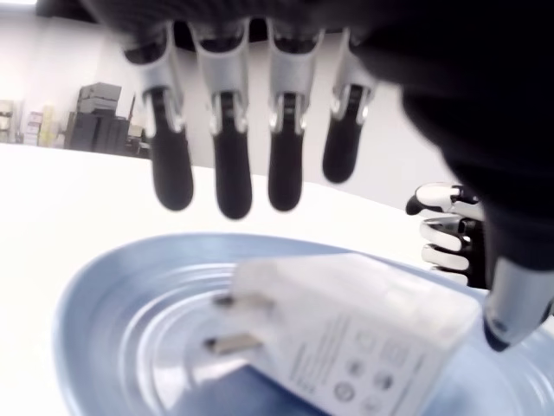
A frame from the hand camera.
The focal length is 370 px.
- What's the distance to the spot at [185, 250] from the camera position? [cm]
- roughly 13 centimetres
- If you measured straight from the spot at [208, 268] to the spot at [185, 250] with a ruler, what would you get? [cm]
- roughly 1 centimetre
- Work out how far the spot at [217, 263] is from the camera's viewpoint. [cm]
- roughly 14 centimetres
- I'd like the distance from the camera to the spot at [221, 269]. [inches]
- roughly 6 inches
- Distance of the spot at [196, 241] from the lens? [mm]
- roughly 139 millimetres
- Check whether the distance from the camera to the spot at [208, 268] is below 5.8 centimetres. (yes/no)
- no
